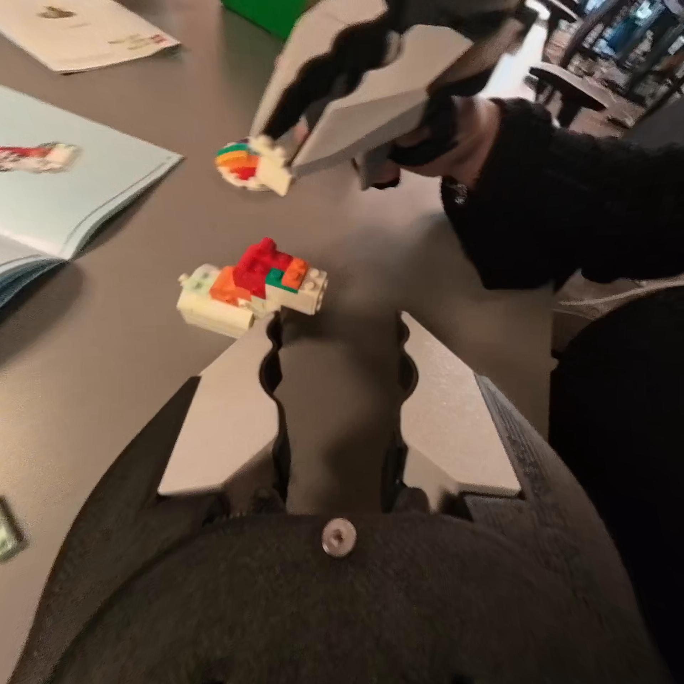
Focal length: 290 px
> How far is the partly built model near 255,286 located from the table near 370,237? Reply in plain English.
The straight-line distance between the partly built model near 255,286 and the table near 370,237 is 5.2 inches.
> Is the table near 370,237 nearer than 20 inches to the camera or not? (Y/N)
Y
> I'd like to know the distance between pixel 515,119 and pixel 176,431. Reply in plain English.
Measured point to point, pixel 515,119 and pixel 176,431 are 11.0 inches apart.
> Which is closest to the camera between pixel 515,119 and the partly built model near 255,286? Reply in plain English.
Looking at pixel 515,119 and the partly built model near 255,286, the camera sits closer to the partly built model near 255,286.
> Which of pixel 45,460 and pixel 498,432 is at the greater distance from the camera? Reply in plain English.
Given pixel 45,460 and pixel 498,432, the farther one from the lens is pixel 45,460.
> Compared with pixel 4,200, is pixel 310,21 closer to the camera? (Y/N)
Y
